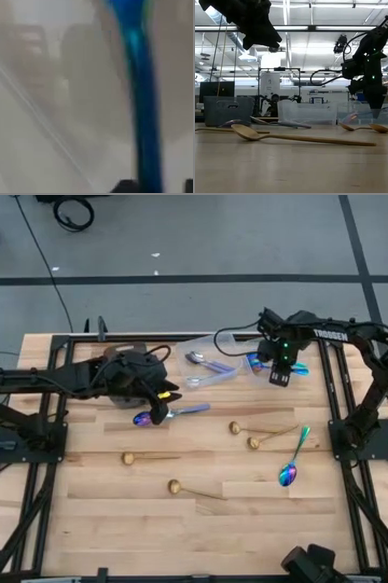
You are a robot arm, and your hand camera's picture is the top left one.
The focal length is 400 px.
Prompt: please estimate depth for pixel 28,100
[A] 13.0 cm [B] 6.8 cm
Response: A

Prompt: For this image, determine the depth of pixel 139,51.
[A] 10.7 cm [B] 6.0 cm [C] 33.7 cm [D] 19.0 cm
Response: A

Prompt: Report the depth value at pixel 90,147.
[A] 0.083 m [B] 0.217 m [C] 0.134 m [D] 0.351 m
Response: C

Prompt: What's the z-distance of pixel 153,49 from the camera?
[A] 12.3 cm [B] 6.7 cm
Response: A

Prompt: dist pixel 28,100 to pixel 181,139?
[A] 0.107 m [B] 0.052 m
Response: B

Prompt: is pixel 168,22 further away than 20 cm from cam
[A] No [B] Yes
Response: A

